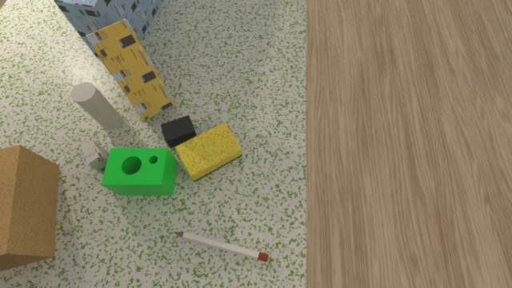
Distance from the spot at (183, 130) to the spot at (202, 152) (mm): 52
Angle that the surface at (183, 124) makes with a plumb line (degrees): 90
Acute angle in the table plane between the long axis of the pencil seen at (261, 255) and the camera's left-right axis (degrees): 14
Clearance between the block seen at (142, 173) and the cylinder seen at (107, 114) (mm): 70
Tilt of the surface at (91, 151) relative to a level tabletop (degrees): 0
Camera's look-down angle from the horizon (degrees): 64
